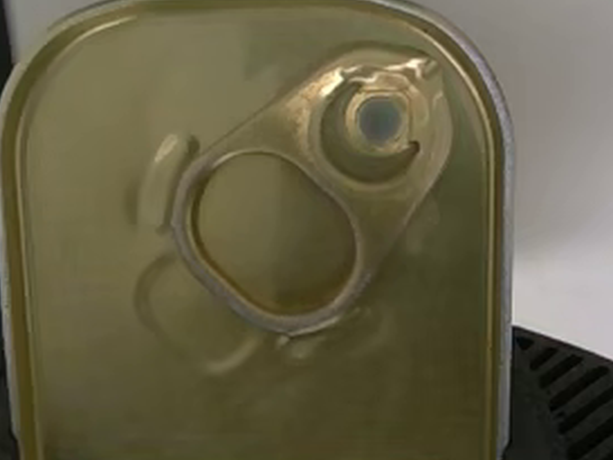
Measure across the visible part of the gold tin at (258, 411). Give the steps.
Actual size ≈ 5.1 cm
Edges: (16, 411), (504, 411)
Size in pixels = 504 − 16 = 488 px
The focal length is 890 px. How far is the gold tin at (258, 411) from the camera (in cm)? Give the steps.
Depth = focal length × actual size ÷ size in pixels = 890 × 5.1 ÷ 488 = 9.3 cm
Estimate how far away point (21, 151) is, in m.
0.090
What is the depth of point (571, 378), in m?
0.103
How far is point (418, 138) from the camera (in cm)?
8.8
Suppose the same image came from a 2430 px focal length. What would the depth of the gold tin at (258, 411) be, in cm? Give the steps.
Depth = focal length × actual size ÷ size in pixels = 2430 × 5.1 ÷ 488 = 25.4 cm
